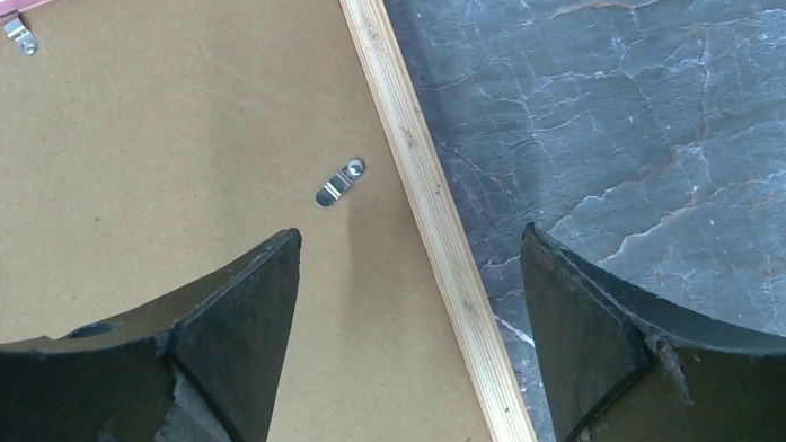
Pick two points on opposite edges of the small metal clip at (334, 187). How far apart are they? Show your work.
True size ≈ 2.5 cm
Edge pixels: (318, 204), (362, 160)
Apparent size = √((362 - 318)² + (204 - 160)²) = 62 px
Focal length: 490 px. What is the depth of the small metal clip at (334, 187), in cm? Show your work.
Depth = focal length × true size / apparent size = 490 × 2.5 / 62 = 19.8 cm
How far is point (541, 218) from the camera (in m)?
0.194
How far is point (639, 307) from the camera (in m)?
0.086
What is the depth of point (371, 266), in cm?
19.6
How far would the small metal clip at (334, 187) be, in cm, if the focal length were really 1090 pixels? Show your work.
Depth = focal length × true size / apparent size = 1090 × 2.5 / 62 = 44.0 cm
